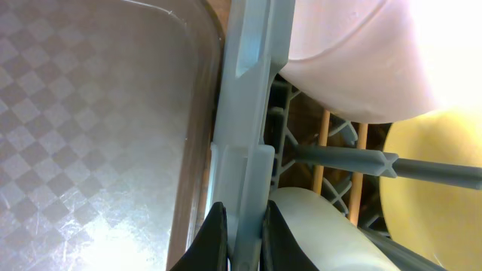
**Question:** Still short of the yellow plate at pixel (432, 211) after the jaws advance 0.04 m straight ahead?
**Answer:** Yep.

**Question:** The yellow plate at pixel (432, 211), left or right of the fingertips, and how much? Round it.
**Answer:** 5 in right, approximately.

